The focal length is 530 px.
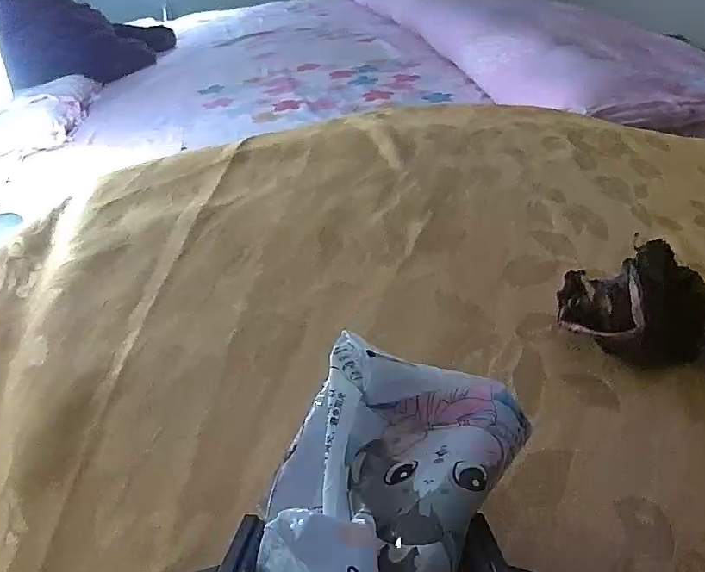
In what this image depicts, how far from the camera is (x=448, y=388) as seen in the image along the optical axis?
120mm

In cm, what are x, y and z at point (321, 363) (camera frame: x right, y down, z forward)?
(-1.0, 2.6, 17.6)

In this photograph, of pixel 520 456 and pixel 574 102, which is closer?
pixel 520 456

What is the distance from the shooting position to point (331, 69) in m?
0.98

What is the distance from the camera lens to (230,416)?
15.8 cm

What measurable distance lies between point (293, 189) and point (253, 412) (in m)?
0.14

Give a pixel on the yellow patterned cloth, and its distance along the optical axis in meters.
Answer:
(359,214), 0.252 meters

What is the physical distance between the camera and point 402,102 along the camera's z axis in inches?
31.67

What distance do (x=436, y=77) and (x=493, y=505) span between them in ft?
3.00

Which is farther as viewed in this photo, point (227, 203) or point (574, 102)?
point (574, 102)

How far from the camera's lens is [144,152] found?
723mm

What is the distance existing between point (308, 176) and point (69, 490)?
200 millimetres

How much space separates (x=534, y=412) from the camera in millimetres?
159

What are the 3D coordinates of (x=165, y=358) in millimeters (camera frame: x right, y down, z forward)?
(-66, 24, 178)

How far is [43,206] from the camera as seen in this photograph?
0.63 meters

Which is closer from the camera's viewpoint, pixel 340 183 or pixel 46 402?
pixel 46 402

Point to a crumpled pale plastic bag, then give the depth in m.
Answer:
(412, 447), 0.110 m

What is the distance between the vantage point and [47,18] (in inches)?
41.54

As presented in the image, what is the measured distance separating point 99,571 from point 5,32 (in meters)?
1.38
